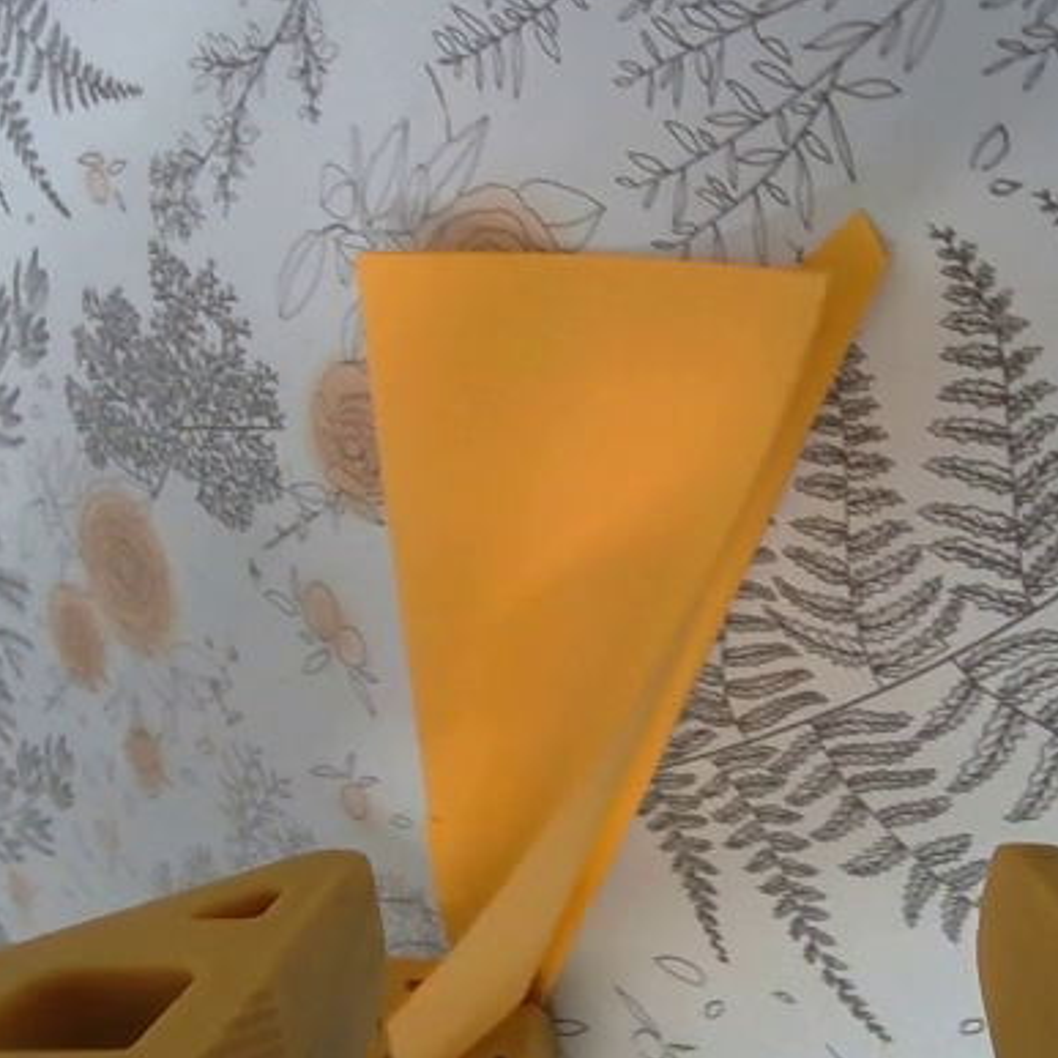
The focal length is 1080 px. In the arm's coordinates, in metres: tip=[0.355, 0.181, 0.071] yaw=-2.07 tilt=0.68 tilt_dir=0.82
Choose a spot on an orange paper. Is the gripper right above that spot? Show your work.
Orange paper: pixel (597, 419)
Going straight down, the gripper lands at: (952, 678)
Offset right in the image: about -0.055 m
Offset up in the image: about 0.027 m
Image right, in the arm's axes = (cos(yaw), sin(yaw)) = (cos(-2.07), sin(-2.07)) = (-0.479, -0.878)
Image up, in the arm's axes = (-sin(yaw), cos(yaw)) = (0.878, -0.479)
Move = offset right * image right + offset up * image up = -0.055 * (-0.479, -0.878) + 0.027 * (0.878, -0.479) = (0.050, 0.035) m
New position = tip + move = (0.355, 0.181) + (0.050, 0.035) = (0.405, 0.216) m
Length of the move = sqrt(0.050^2 + 0.035^2) = 0.061 m
Lined up (within 0.02 m)? 0.061 >= 0.02, so no
